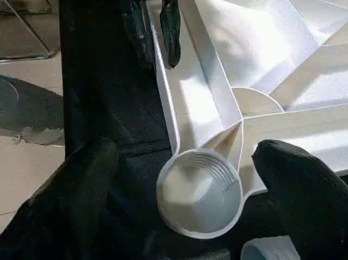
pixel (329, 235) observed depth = 2.4in
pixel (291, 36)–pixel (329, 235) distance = 10.1in
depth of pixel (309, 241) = 2.7in
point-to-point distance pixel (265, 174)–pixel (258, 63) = 6.6in
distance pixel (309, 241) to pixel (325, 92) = 7.8in
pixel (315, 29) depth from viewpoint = 10.3in
